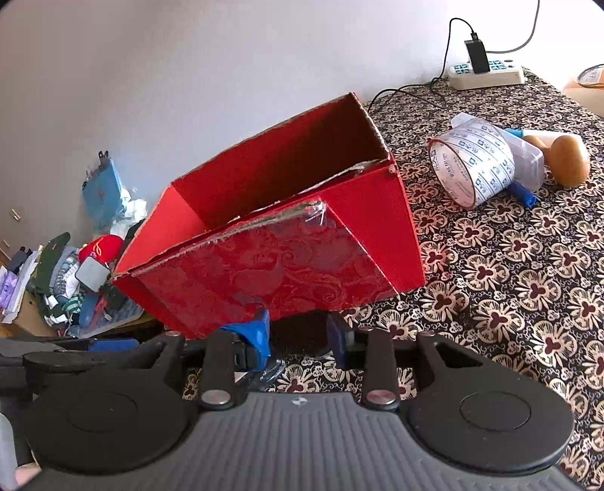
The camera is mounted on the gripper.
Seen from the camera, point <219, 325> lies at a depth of 289 millimeters.
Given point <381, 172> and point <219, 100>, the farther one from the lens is point <219, 100>.
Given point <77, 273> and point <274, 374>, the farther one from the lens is point <77, 273>.
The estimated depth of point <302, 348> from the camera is 238 millimeters.
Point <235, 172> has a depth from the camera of 373 millimeters.
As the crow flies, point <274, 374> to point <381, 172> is 192 millimeters.
